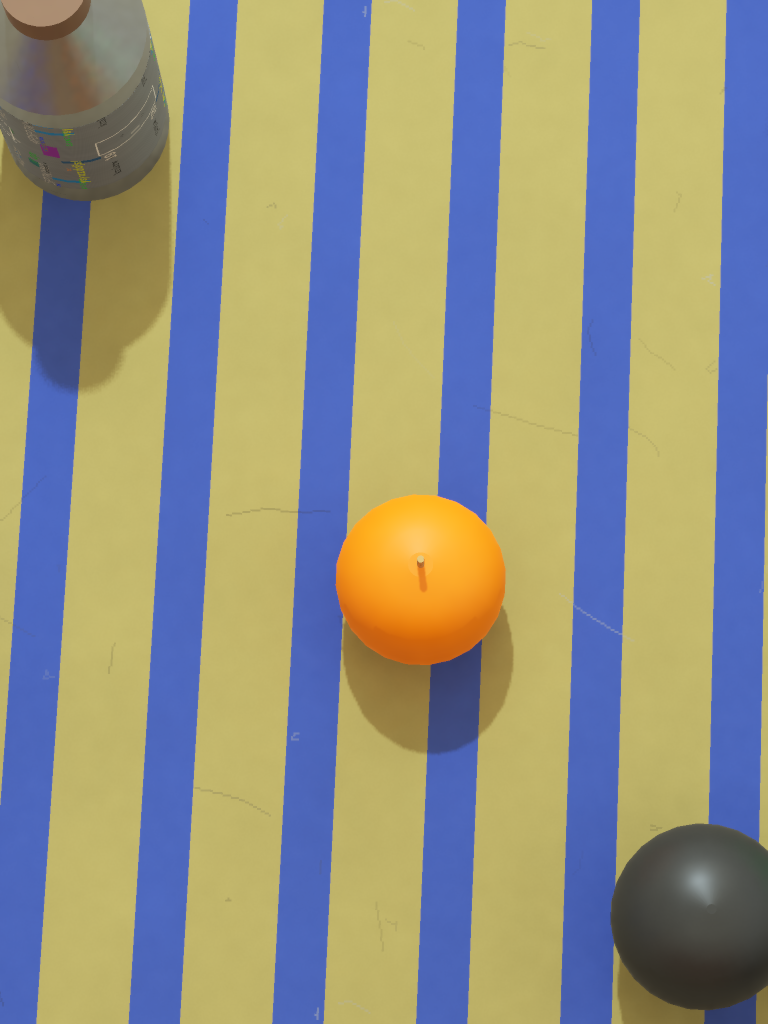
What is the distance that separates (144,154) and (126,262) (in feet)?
0.139

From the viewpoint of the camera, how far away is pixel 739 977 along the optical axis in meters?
1.048

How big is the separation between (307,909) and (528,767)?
0.095 metres

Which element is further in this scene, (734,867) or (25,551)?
(25,551)

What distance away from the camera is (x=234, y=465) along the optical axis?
3.746 feet

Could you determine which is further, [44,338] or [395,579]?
[44,338]

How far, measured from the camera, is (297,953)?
1.104 meters

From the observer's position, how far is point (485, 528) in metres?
1.095

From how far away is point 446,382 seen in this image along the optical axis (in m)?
1.147

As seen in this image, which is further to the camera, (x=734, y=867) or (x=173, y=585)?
(x=173, y=585)

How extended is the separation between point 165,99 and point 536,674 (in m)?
0.257

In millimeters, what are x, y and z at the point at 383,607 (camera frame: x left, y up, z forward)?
(0, -34, 1078)

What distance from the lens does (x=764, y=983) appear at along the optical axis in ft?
3.473

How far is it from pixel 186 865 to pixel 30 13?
0.310 meters

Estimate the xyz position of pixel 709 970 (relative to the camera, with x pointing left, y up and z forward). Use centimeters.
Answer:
(-11.1, -15.6, 104.4)

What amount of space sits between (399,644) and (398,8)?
25.8 cm

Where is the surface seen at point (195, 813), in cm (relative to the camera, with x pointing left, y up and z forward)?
(6.8, -11.0, 111.5)

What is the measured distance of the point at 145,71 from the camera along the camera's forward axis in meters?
1.087

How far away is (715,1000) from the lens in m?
1.054

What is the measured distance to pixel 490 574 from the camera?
42.72 inches

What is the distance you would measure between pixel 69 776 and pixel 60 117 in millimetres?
239
